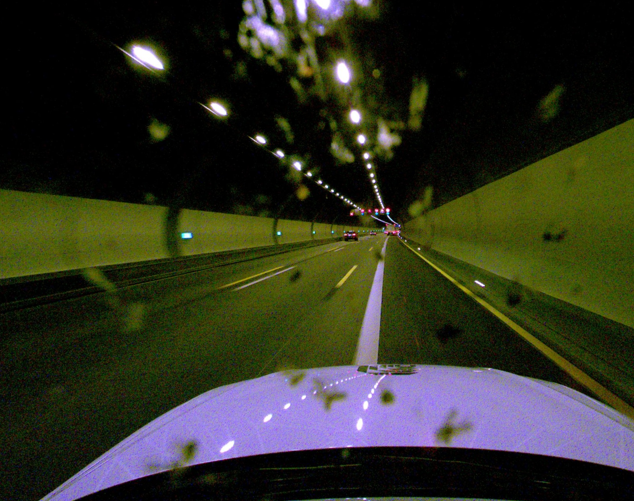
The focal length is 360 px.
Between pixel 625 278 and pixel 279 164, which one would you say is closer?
pixel 625 278

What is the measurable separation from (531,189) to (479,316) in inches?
165

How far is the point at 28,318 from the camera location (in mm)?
8299

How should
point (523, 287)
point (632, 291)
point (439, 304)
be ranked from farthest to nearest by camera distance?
1. point (523, 287)
2. point (439, 304)
3. point (632, 291)

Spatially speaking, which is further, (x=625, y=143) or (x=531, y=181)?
(x=531, y=181)

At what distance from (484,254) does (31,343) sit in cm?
1198

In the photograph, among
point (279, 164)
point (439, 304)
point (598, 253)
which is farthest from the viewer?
point (279, 164)

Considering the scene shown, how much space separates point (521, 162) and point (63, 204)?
17119 mm

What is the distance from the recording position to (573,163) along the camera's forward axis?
6.07 m

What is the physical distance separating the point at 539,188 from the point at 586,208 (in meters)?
2.01

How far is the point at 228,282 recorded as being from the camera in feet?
39.4

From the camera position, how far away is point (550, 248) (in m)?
7.22

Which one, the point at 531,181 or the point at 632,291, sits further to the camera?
the point at 531,181

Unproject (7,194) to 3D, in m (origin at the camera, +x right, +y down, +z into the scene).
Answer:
(-10.21, -1.94, 14.21)

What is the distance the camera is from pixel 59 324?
7.51m

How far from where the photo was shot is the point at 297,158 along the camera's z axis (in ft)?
102

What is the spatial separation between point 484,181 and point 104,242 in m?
17.1

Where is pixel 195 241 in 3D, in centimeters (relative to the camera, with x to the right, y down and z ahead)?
(-792, -65, 2635)

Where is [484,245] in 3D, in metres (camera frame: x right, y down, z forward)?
(6.31, -0.16, 12.62)

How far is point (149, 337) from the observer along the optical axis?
6137 mm

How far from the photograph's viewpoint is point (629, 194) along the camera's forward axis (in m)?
4.66

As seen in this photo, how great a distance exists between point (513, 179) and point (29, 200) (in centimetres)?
1666

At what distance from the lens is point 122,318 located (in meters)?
7.64
